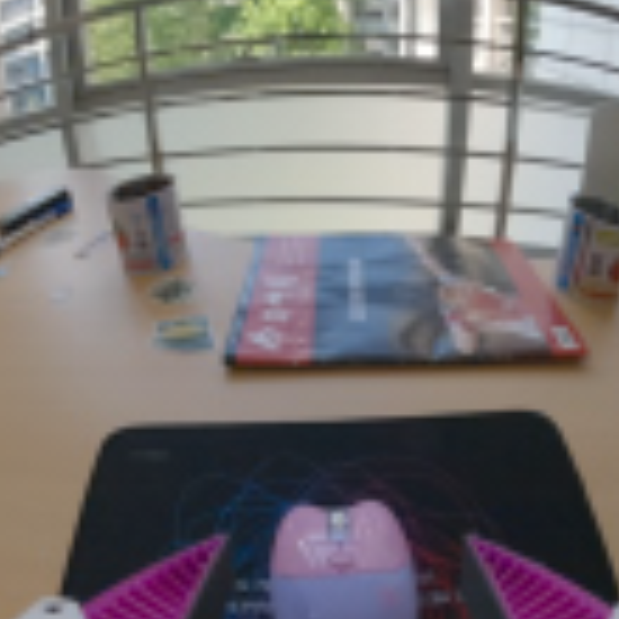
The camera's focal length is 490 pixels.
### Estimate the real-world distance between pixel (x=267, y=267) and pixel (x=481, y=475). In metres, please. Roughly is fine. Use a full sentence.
The straight-line distance between pixel (x=267, y=267) and pixel (x=481, y=475) is 0.28 m.

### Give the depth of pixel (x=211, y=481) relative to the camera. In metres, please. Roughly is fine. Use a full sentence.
Pixel (x=211, y=481) is at a depth of 0.27 m.

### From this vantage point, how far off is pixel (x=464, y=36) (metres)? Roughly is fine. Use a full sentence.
From the lens, pixel (x=464, y=36) is about 1.45 m away.

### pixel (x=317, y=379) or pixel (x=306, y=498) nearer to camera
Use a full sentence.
Measured from the camera, the closer of pixel (x=317, y=379) and pixel (x=306, y=498) is pixel (x=306, y=498).

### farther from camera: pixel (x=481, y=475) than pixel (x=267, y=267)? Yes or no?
no

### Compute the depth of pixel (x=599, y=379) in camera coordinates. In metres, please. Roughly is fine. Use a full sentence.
From the look of it, pixel (x=599, y=379) is 0.32 m from the camera.

